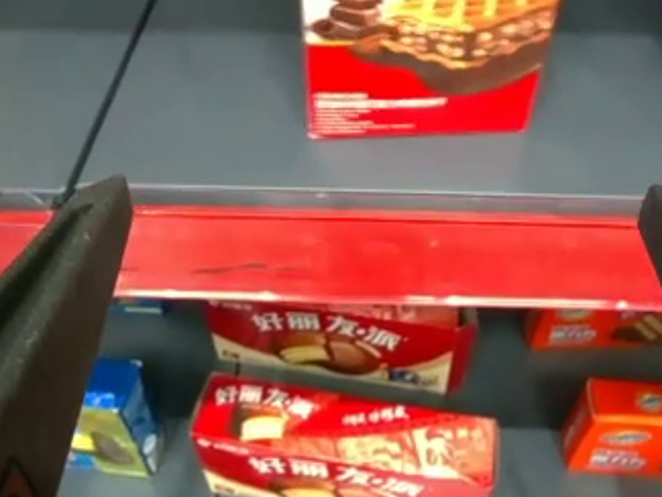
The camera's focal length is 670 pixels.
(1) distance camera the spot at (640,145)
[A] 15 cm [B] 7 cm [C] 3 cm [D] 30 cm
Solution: D
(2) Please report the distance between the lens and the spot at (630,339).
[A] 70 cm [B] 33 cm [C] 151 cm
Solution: A
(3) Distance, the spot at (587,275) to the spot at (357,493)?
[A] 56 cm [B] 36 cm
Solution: B
